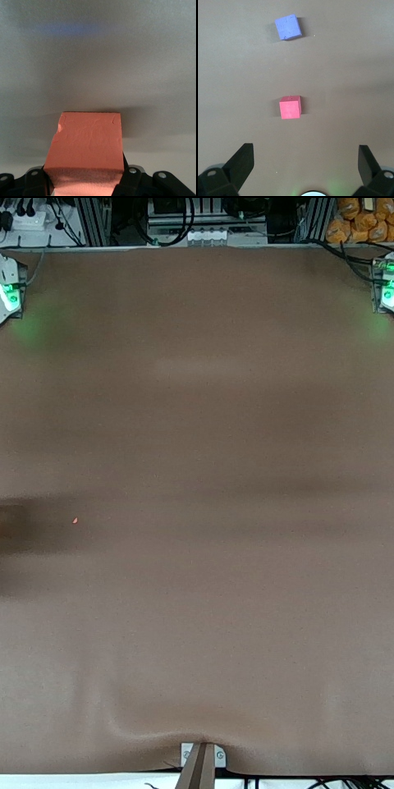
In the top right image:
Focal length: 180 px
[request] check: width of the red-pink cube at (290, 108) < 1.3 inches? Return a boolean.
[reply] False
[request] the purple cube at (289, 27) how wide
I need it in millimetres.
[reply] It measures about 65 millimetres.
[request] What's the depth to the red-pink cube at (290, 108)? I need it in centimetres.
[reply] 56.7 centimetres or so.
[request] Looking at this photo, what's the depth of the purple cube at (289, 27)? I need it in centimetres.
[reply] About 51.2 centimetres.
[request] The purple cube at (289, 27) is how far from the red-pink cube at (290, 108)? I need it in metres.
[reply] I get 0.245 metres.
